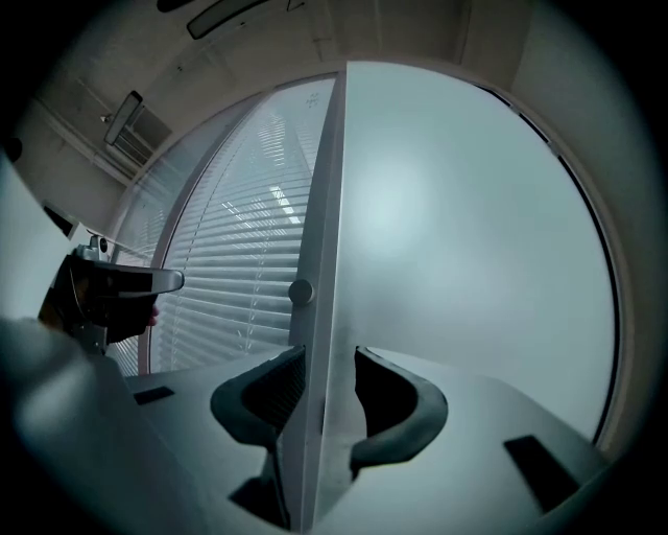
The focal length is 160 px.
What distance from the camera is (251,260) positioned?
24.9 centimetres

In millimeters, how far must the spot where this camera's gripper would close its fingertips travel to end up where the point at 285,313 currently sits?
114

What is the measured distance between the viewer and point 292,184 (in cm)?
28.4

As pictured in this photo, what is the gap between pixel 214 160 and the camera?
38.6 centimetres

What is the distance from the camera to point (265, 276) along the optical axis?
234 mm

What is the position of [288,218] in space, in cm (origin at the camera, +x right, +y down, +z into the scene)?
(-7.1, -8.2, 25.7)

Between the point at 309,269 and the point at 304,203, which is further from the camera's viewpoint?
the point at 304,203

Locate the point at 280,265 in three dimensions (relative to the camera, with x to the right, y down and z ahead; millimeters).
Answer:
(-76, -1, 233)

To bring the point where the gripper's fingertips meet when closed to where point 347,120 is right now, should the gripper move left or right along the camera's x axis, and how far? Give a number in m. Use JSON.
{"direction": "right", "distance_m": 0.052}

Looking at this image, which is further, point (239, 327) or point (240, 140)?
point (240, 140)

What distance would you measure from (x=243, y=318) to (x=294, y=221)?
176 mm

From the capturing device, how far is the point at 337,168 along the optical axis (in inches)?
10.42

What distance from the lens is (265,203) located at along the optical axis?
0.930 ft

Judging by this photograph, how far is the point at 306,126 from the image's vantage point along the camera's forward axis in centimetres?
34.7

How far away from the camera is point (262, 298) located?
224mm

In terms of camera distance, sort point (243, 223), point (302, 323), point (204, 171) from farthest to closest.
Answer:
point (204, 171)
point (243, 223)
point (302, 323)

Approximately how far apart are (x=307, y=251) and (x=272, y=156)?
29.9cm

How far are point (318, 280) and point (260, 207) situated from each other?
200 mm

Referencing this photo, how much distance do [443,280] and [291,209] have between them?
0.247 m

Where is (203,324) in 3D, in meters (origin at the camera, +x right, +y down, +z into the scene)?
(-0.229, 0.104, 0.228)

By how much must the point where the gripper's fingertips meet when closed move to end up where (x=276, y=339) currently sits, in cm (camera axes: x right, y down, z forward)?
(-6.7, 4.7, 9.3)

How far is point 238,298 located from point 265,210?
0.167 meters

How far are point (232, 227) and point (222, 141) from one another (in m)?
0.439

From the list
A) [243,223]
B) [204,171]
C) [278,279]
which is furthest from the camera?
[204,171]

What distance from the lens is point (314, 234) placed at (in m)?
0.224

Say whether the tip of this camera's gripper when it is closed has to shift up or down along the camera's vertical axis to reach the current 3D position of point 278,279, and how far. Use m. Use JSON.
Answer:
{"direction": "up", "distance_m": 0.034}

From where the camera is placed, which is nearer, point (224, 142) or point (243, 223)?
point (243, 223)
